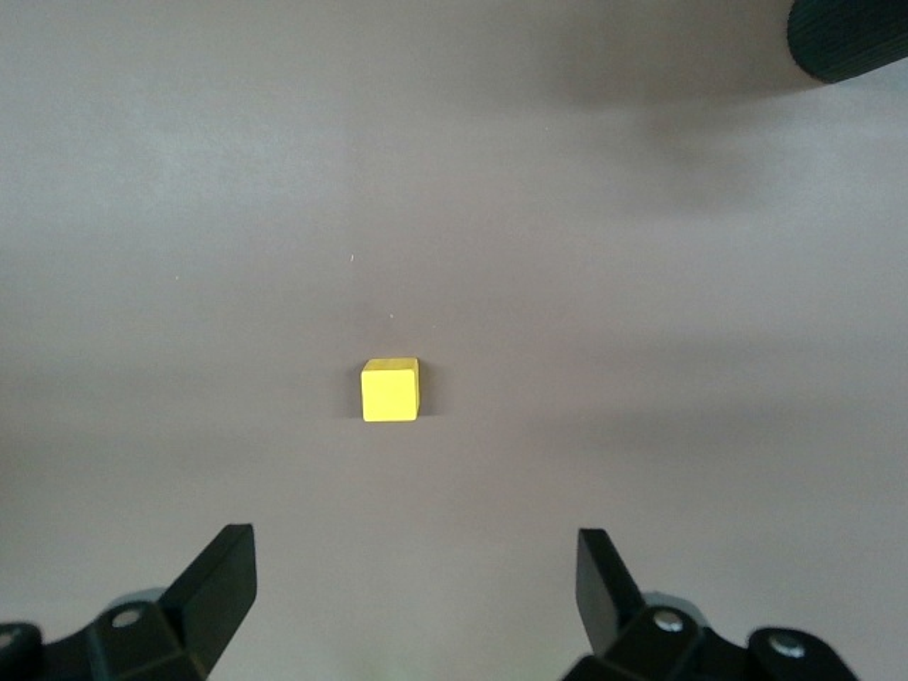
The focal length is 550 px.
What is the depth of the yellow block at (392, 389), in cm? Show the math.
Physical size: about 5.1 cm
Endpoints: (362, 389), (417, 389)
Size in the image = 417 - 362 = 55 px
Depth = focal length * physical size / size in the image = 550 * 5.1 / 55 = 51.0 cm
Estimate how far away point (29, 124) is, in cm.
50.8
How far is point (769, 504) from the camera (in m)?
0.58
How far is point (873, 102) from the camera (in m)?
0.50
